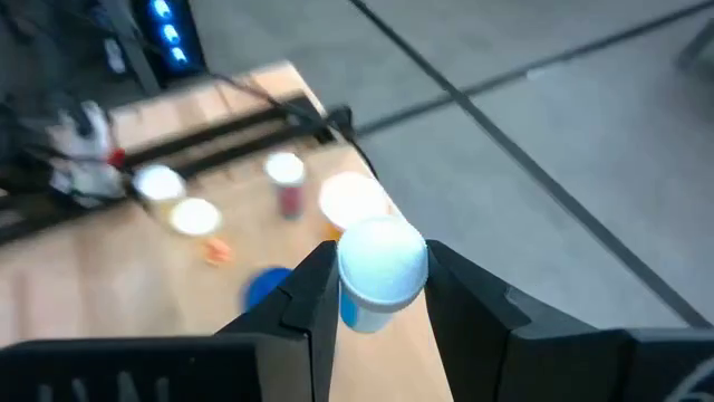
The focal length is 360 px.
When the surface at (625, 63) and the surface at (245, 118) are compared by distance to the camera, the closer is the surface at (245, 118).
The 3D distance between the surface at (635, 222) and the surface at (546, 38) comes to 1.37 metres.
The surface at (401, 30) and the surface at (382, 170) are 1.16 metres apart.
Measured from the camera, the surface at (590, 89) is 2.03 metres away.
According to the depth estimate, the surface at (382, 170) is 1.63 metres from the camera.
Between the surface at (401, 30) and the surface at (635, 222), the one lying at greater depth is the surface at (401, 30).
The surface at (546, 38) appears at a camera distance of 2.30 metres.
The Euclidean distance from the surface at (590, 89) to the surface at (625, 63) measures 0.41 metres.
